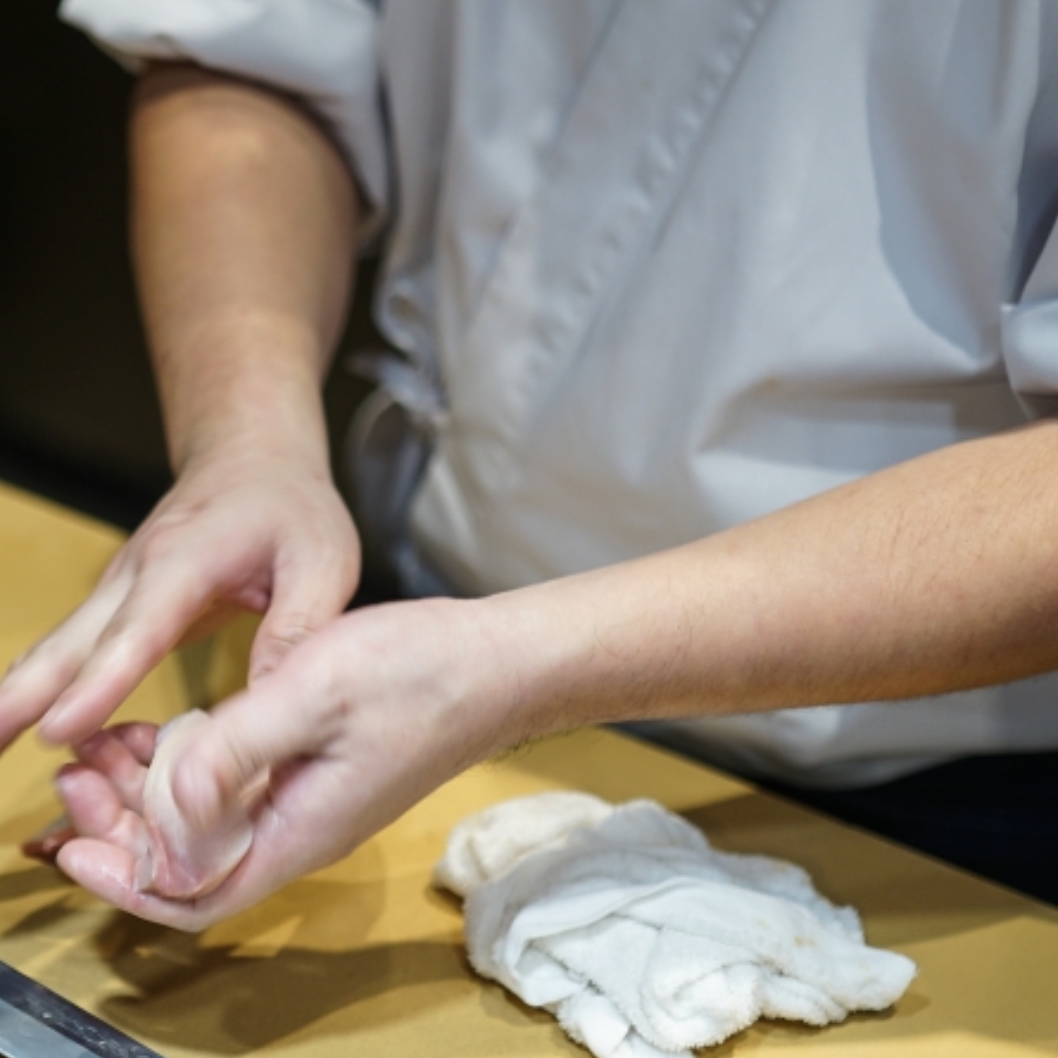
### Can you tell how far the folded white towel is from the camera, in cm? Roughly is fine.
~108 cm

